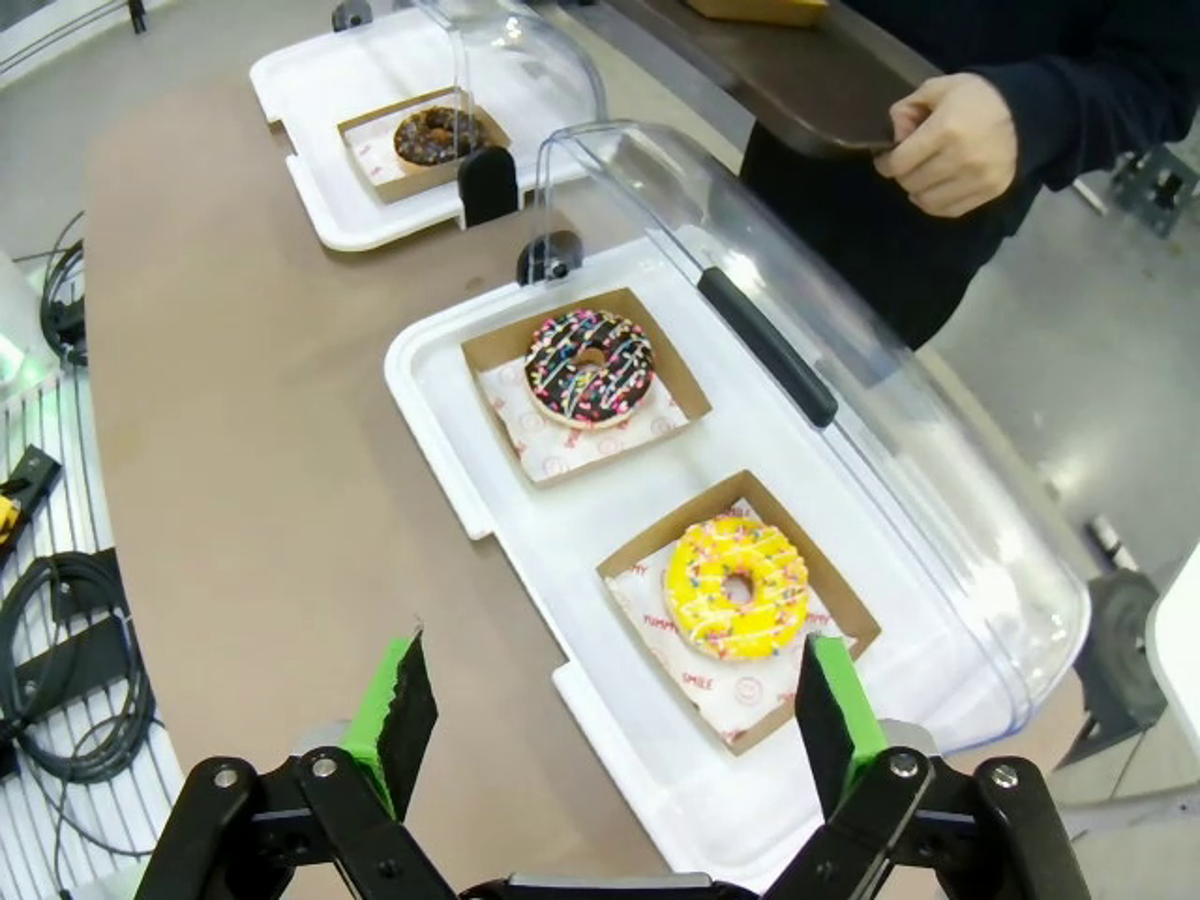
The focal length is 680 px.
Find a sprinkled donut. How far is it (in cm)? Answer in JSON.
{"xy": [589, 360], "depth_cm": 48.1}
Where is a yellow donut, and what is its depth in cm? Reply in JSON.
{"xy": [722, 548], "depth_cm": 41.9}
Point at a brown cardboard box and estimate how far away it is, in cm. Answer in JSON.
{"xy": [831, 582], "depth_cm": 42.1}
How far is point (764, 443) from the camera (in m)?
0.497
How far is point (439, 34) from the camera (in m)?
0.770
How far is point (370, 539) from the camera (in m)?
0.445
